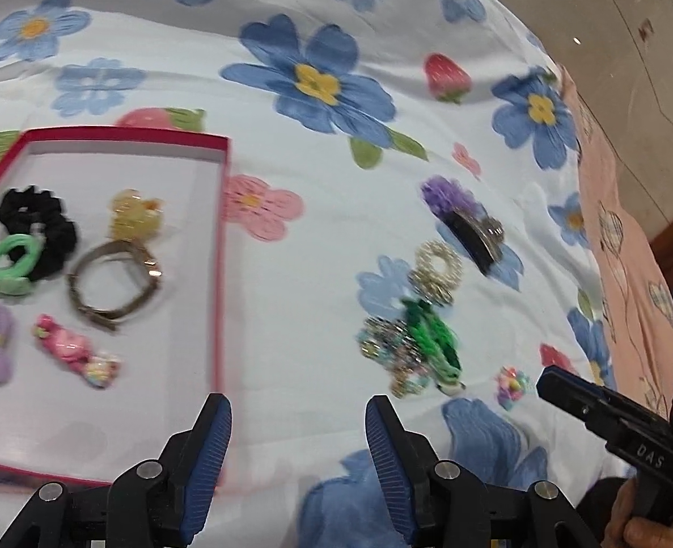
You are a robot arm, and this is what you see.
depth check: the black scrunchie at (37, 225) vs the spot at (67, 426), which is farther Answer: The black scrunchie at (37, 225).
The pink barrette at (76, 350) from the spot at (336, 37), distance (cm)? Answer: Approx. 57.4 centimetres.
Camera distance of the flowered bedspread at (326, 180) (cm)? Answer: Approx. 35.7 centimetres.
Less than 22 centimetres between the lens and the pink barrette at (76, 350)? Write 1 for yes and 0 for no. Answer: 1
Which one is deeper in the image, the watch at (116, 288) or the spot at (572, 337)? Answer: The spot at (572, 337).
